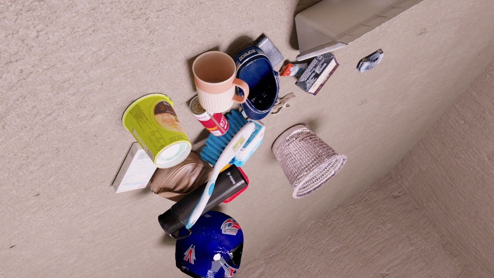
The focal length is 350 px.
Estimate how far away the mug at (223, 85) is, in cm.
72.5
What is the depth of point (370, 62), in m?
1.14
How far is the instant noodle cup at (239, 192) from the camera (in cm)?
115.1
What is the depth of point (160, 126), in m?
0.66
